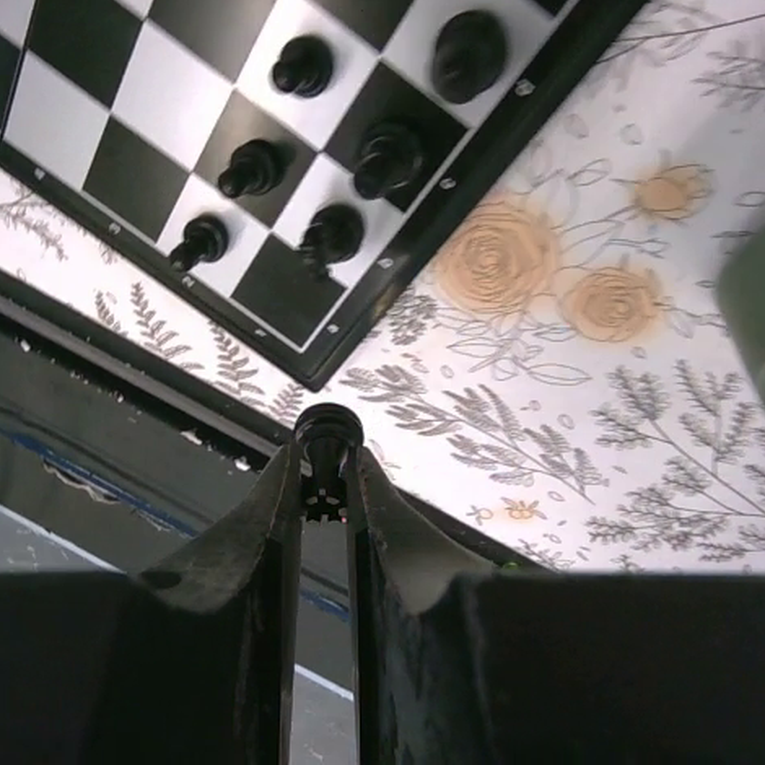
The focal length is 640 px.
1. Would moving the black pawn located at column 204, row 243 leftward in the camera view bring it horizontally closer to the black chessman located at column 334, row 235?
no
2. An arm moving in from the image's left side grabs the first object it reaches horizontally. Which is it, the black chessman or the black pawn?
the black pawn
